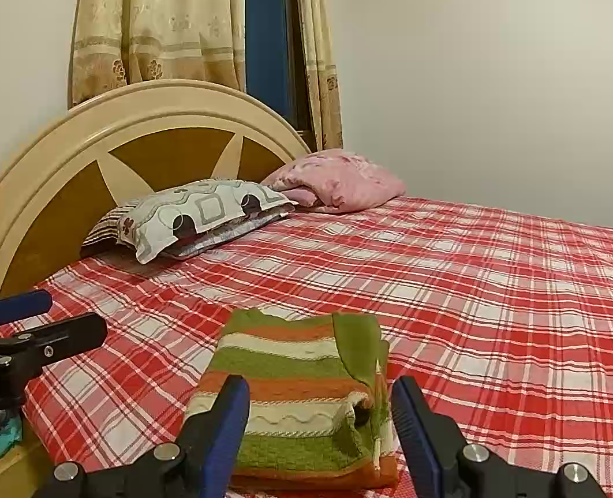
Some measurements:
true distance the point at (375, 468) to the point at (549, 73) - 232.7 cm
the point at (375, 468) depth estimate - 25.2 cm
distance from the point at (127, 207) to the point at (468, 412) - 93.5 cm
